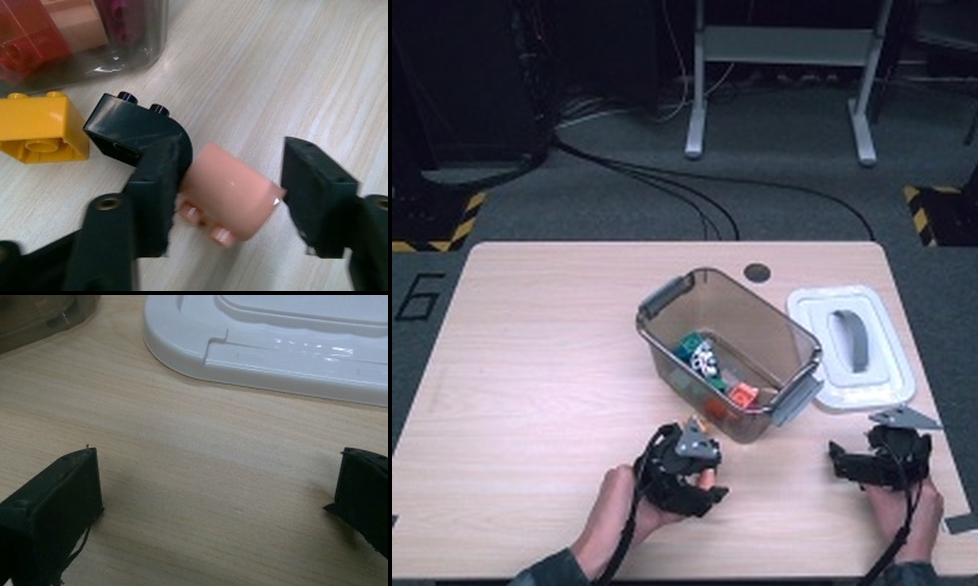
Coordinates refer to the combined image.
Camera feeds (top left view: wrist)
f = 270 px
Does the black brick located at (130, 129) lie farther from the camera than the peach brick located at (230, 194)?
Yes
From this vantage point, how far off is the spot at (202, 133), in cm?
I'd estimate 14.9 cm.
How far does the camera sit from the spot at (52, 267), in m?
Close to 0.065 m.
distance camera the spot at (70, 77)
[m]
Somewhere near 0.149 m.
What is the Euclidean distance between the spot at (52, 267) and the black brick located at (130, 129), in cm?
My estimate is 6.2 cm.
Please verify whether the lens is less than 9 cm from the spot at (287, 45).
No
